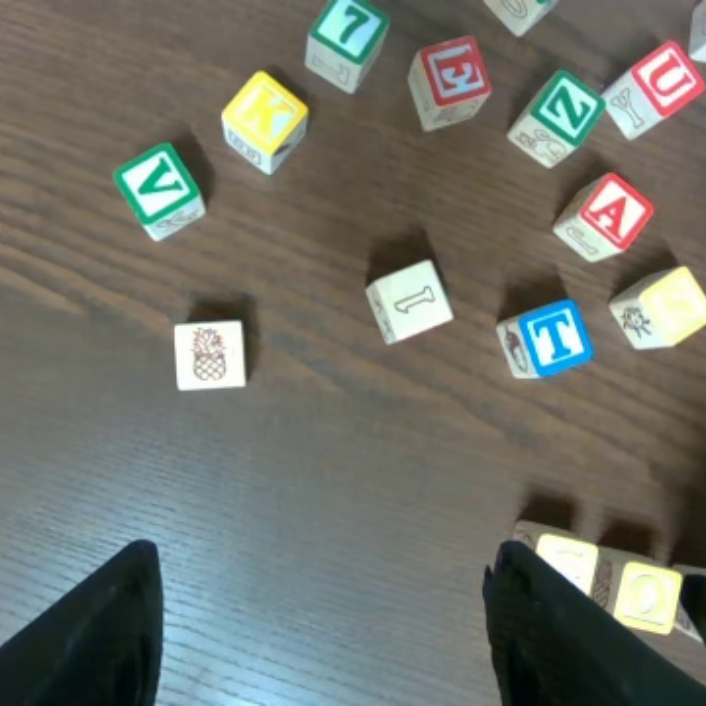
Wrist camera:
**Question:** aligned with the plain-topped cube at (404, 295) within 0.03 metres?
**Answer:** no

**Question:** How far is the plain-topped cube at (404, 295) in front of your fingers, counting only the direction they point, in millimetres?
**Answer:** 208

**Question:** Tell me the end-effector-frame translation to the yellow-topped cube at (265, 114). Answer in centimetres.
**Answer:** left 2.5; up 4.2; forward 24.4

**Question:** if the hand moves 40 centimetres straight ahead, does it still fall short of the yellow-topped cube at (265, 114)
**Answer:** no

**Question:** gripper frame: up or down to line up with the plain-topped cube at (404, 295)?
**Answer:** down

